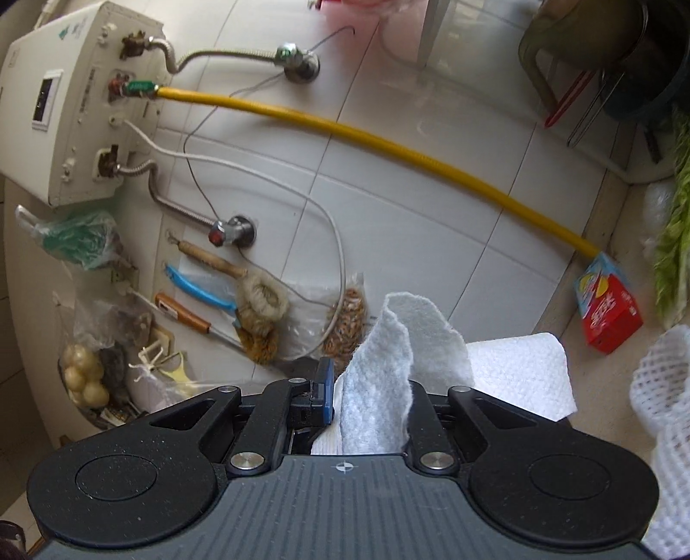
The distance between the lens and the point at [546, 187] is 36.4 centimetres.
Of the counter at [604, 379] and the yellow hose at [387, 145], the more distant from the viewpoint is the yellow hose.
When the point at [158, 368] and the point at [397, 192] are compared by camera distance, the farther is the point at [158, 368].
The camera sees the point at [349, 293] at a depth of 43.8 centimetres.
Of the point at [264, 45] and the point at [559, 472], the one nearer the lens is the point at [559, 472].
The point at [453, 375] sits 11.5 centimetres from the camera.
